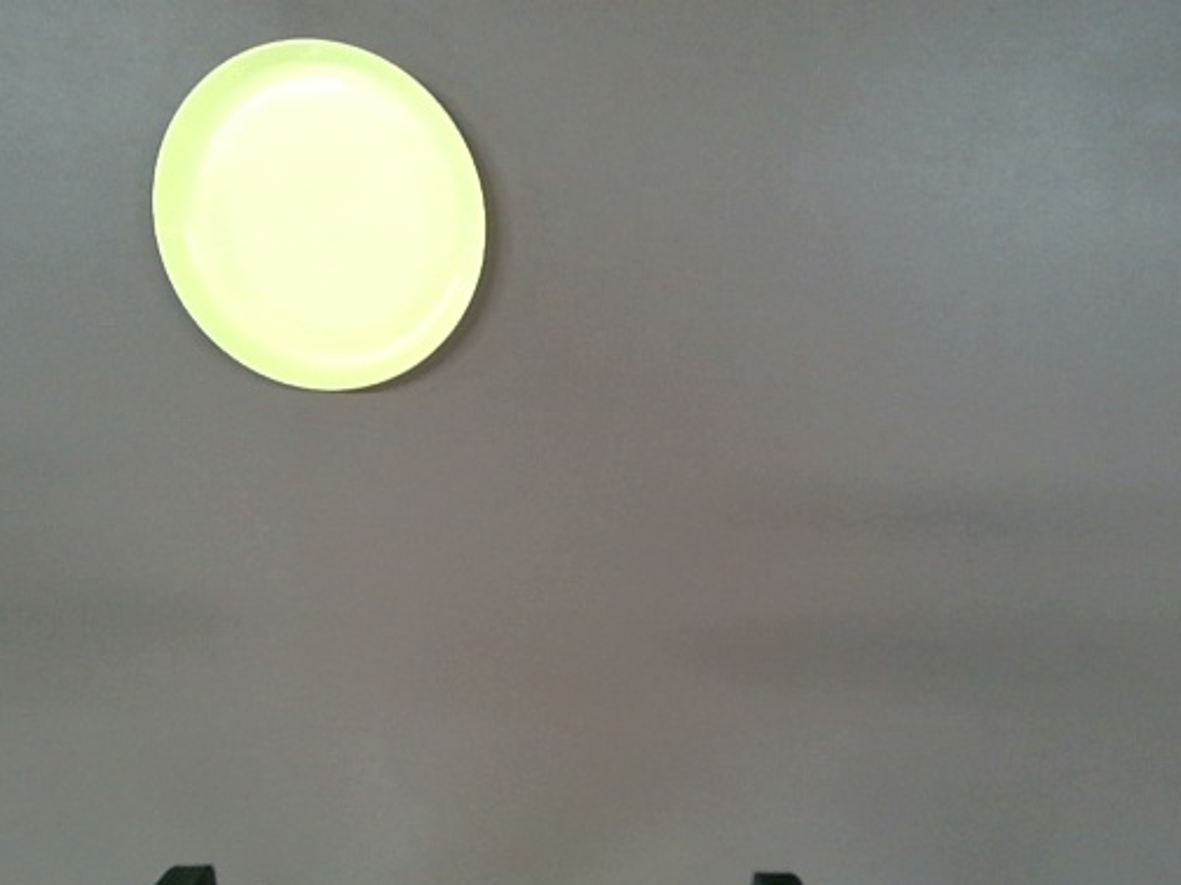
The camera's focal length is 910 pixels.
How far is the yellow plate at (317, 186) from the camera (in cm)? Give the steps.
Real size ≈ 18.7 cm
Edges: (155, 215), (483, 215)
Size in the image = 483 - 155 = 328 px
Depth = focal length · real size / size in the image = 910 · 18.7 / 328 = 51.9 cm
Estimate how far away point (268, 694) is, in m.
0.62
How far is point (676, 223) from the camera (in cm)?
52.4
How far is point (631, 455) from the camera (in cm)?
56.8
